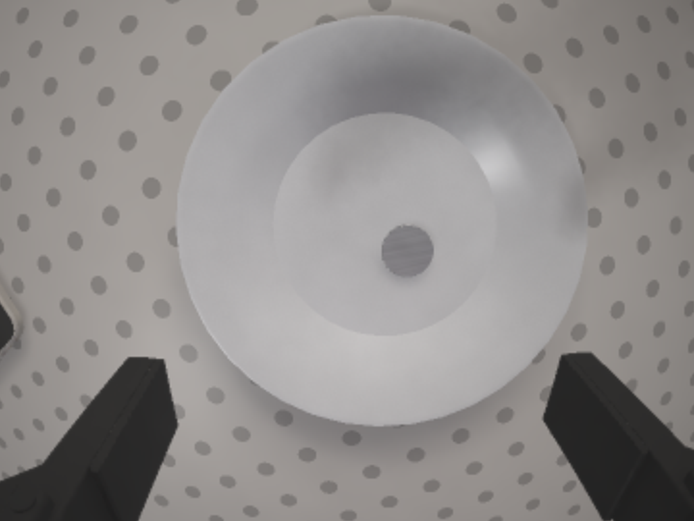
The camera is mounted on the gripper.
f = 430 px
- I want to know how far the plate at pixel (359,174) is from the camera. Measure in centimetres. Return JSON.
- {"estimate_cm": 17.1}
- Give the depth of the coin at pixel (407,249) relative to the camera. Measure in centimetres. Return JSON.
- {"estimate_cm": 17.5}
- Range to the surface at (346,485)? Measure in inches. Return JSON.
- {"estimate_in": 8.1}
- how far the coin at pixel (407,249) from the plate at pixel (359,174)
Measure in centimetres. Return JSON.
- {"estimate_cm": 3.6}
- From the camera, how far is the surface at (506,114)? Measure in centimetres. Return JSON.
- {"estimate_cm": 15.7}
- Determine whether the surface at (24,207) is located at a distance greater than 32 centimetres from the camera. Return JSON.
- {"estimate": false}
